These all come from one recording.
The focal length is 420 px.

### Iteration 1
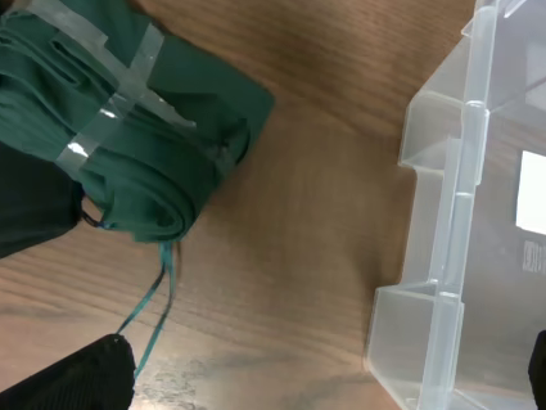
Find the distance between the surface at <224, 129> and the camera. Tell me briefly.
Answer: Looks like 28.7 centimetres.
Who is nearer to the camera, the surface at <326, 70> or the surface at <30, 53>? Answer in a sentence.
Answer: The surface at <30, 53> is nearer.
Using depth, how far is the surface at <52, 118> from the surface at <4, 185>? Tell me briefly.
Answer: Somewhere around 5.7 centimetres.
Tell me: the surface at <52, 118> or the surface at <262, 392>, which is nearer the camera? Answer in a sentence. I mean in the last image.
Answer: The surface at <52, 118> is closest.

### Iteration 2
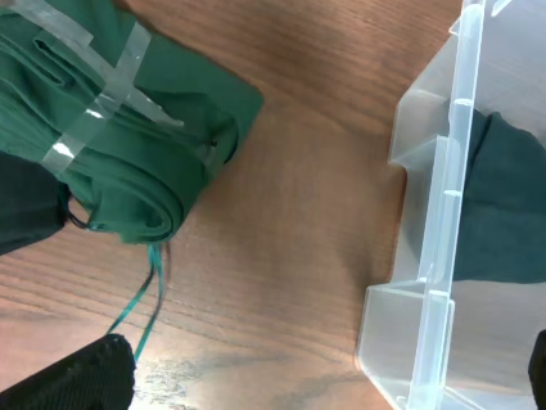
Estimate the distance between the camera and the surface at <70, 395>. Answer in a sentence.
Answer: Its depth is about 7.9 centimetres.
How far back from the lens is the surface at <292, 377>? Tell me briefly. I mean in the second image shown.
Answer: Maybe 30.8 centimetres.
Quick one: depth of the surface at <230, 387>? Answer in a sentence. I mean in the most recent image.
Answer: That's 30.1 centimetres.
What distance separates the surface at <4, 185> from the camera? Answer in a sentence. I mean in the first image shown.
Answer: It's 27.0 centimetres away.
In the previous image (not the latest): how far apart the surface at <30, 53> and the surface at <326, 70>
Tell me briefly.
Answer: Straight line: 20.6 centimetres.
